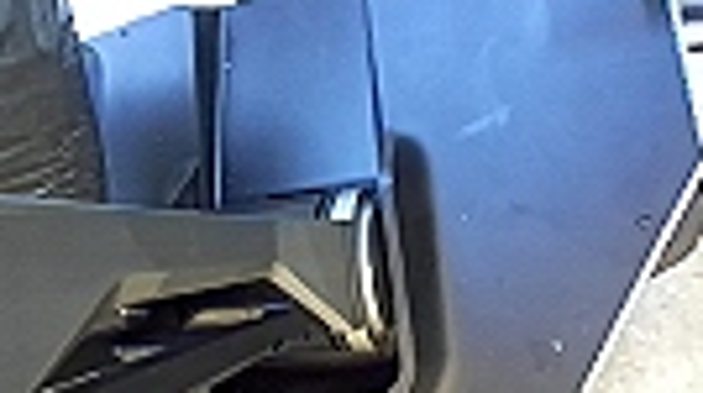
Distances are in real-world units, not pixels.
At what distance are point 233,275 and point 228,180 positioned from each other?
0.955 feet

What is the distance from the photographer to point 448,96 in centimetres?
41.1

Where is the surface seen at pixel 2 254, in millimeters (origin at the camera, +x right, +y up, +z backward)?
(-97, -16, -126)

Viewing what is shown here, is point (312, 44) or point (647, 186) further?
point (312, 44)

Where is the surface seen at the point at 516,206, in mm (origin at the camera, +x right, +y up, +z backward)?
(130, -8, -382)

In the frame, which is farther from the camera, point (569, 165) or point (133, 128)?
point (133, 128)

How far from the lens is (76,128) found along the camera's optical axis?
0.296m

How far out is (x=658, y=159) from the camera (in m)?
0.360

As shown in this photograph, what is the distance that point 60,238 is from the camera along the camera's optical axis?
142mm

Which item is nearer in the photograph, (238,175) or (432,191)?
(432,191)

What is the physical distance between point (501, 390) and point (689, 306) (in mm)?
390

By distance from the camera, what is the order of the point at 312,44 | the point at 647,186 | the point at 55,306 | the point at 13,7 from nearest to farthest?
the point at 55,306 → the point at 13,7 → the point at 647,186 → the point at 312,44

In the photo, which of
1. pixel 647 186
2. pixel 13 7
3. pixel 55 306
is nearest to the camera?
pixel 55 306

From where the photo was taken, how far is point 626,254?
0.357m

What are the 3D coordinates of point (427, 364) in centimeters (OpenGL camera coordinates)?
(5.9, -13.1, -37.2)

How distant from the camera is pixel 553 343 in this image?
36.1 cm

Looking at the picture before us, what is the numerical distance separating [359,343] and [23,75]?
276 millimetres

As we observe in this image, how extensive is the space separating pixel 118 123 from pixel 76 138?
243mm

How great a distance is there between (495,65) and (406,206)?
0.141 m

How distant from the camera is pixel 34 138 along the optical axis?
0.270 meters

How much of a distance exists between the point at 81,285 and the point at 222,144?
1.239 ft

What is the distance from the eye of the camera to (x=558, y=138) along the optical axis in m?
0.383

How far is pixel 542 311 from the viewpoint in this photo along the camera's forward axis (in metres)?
0.366
